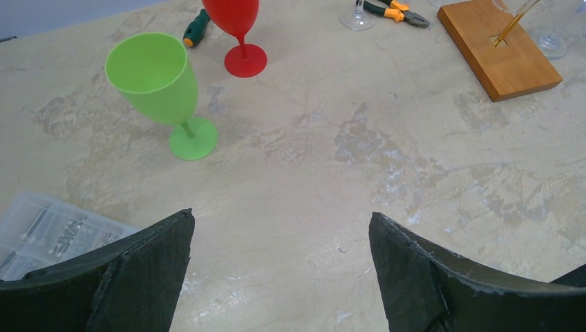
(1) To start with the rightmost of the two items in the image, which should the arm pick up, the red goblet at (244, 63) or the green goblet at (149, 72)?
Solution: The red goblet.
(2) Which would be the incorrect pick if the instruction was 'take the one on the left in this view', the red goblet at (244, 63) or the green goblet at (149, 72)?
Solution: The red goblet.
